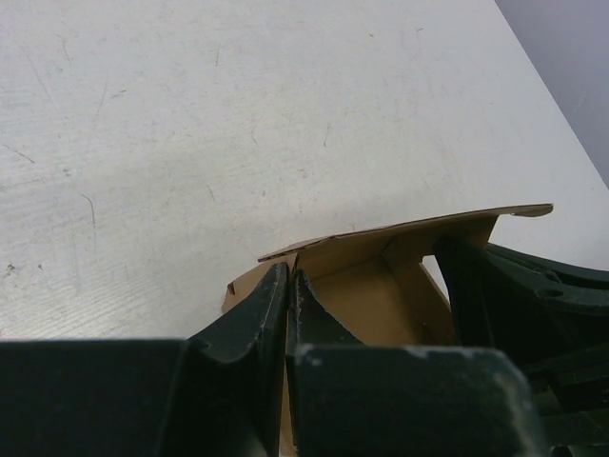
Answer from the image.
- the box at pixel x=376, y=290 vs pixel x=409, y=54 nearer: The box at pixel x=376, y=290.
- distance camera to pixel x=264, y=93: 279 millimeters.
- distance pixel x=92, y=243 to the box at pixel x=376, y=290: 171 millimeters.
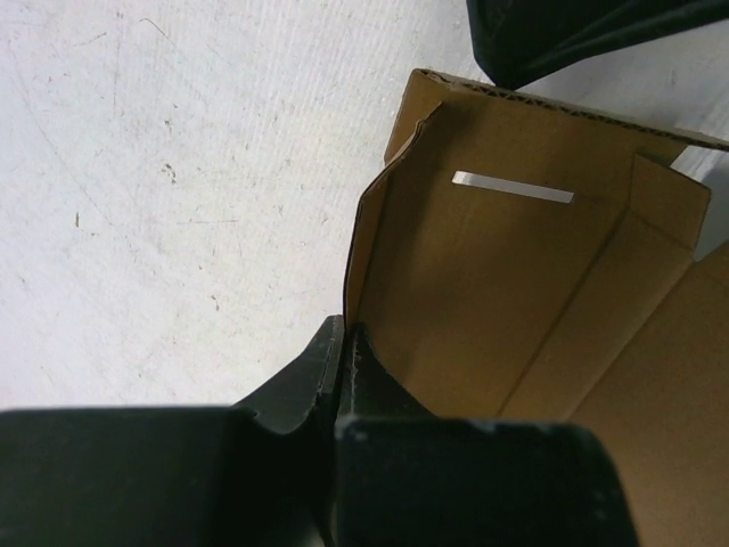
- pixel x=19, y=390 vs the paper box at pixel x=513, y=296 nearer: The paper box at pixel x=513, y=296.
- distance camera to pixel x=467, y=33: 152 millimeters.
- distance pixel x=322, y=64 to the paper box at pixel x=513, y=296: 120 millimeters.
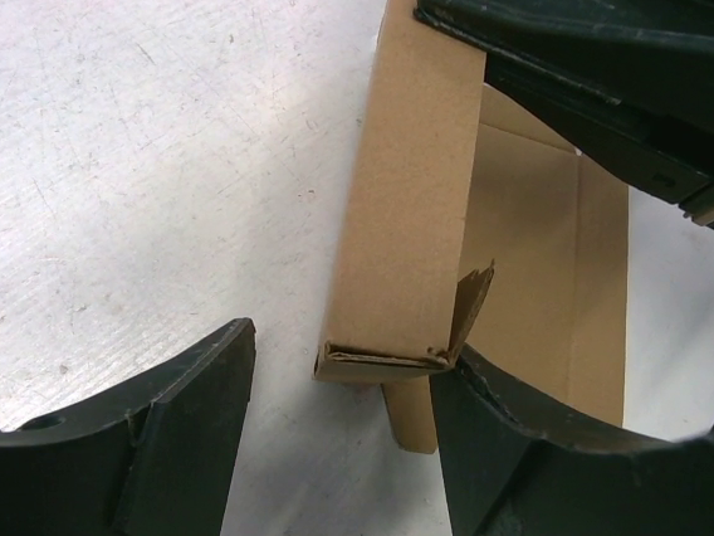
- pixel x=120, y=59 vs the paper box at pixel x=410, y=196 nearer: The paper box at pixel x=410, y=196.
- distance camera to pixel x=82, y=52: 188 millimeters.
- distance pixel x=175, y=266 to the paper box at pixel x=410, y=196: 100 millimeters.
